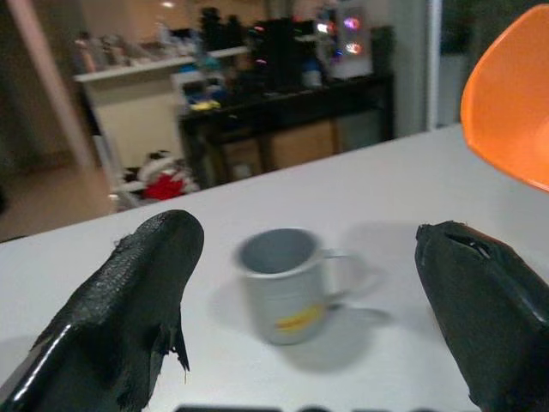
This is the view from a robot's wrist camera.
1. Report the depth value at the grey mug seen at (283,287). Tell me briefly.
Roughly 27.3 cm.
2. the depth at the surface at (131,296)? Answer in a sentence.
Its depth is about 6.4 cm.
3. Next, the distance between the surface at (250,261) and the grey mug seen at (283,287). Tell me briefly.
Estimated: 6.2 cm.
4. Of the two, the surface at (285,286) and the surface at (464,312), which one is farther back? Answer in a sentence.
My answer is the surface at (285,286).
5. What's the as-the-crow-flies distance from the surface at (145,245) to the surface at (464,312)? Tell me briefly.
Best guess: 7.1 cm.
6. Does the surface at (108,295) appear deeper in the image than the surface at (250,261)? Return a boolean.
False
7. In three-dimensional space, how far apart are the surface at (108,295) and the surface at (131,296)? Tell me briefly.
~0.4 cm
